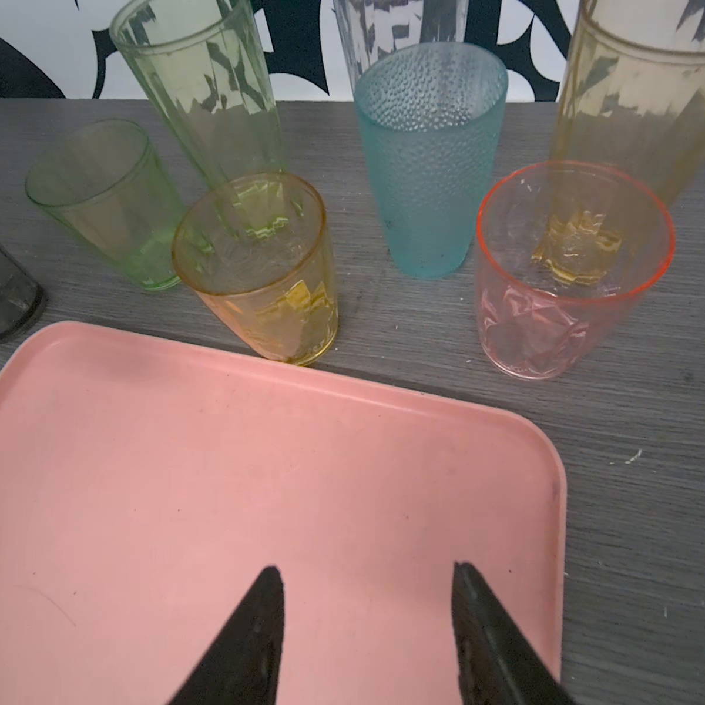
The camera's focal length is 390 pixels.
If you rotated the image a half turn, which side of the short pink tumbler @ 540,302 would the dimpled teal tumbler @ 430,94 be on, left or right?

right

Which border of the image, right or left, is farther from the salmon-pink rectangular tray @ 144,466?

right

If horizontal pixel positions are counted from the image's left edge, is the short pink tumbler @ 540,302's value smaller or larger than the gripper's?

larger

